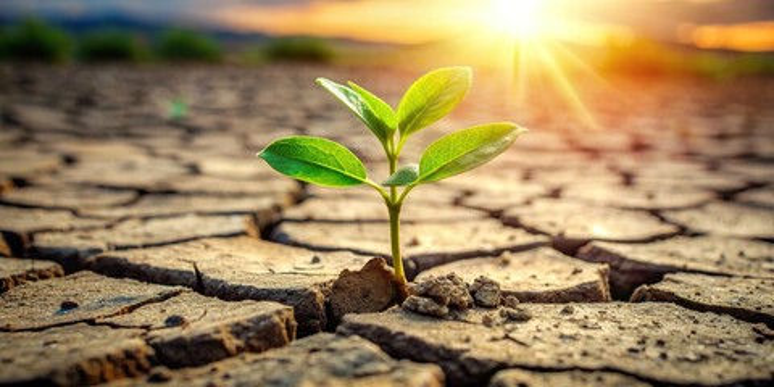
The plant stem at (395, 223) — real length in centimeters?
6.8 cm

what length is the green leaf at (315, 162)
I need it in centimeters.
4.7 cm

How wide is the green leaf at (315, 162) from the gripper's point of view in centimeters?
2.0 cm

